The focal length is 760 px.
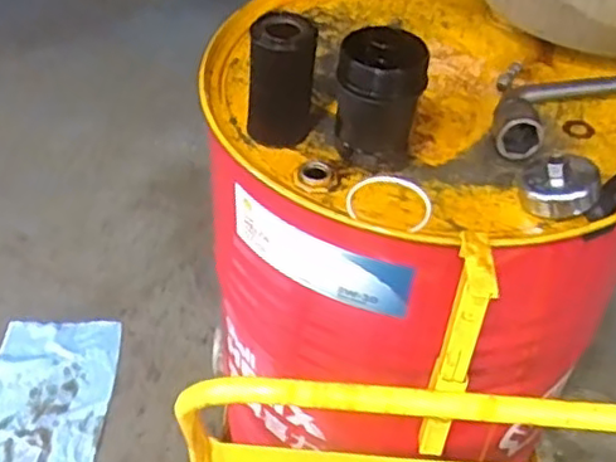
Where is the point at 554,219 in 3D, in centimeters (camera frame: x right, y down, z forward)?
(24.3, -1.1, 76.3)

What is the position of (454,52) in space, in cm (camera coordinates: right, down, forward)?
(18.7, -22.9, 99.3)

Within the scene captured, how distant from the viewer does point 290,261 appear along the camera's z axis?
2.773 feet

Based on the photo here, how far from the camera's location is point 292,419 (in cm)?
104.0

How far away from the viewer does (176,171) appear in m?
2.140

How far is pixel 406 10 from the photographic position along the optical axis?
106.4 cm

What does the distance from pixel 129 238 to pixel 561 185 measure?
1400 millimetres

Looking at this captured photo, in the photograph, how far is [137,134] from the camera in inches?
85.91

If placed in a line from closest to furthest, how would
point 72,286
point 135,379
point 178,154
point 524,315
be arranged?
1. point 524,315
2. point 135,379
3. point 72,286
4. point 178,154

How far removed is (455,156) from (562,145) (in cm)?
12.3

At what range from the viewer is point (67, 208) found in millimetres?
1961

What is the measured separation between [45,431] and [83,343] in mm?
233

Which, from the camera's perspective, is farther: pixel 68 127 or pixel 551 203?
pixel 68 127

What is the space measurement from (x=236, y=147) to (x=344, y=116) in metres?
0.126

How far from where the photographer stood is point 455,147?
0.862 meters

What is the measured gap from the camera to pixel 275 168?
2.679 feet

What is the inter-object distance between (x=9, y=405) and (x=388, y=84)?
1.257 metres

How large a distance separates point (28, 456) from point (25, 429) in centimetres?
6.5

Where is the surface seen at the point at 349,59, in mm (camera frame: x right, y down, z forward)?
(40, -166, 743)

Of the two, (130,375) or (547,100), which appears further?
(130,375)

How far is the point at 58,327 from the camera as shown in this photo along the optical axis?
1.784 meters

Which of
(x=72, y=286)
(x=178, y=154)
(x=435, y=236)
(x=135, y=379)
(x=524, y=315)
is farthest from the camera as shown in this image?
(x=178, y=154)

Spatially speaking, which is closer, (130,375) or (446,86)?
(446,86)
